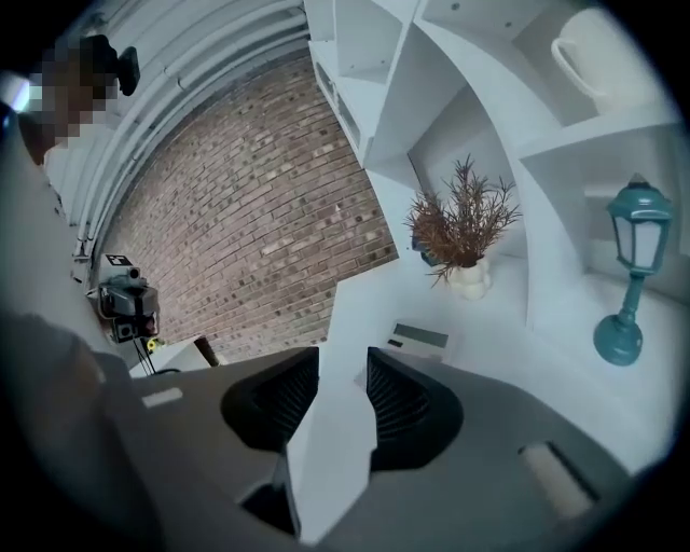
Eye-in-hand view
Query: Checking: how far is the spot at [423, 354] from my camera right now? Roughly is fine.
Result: The spot at [423, 354] sits about 22 centimeters away.
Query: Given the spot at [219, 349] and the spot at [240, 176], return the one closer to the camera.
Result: The closer one is the spot at [240, 176].
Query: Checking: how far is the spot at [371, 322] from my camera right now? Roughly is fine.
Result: Roughly 41 centimeters from the viewpoint.
